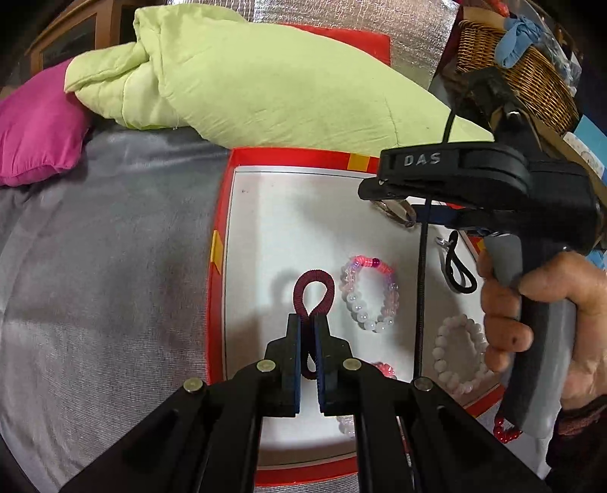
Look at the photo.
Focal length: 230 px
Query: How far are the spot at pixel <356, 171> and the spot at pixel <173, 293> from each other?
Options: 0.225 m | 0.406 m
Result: 0.225 m
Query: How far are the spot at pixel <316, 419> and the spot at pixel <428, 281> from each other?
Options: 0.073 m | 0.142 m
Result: 0.142 m
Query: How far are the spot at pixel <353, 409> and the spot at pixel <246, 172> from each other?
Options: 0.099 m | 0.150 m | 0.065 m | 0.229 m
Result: 0.229 m
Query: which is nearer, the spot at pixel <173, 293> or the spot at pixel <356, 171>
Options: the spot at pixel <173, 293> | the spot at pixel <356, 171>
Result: the spot at pixel <173, 293>
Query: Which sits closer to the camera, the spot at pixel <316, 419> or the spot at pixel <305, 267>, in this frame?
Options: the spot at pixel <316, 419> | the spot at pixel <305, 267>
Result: the spot at pixel <316, 419>
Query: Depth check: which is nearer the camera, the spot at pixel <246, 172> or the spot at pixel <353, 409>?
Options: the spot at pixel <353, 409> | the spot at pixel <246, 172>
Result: the spot at pixel <353, 409>
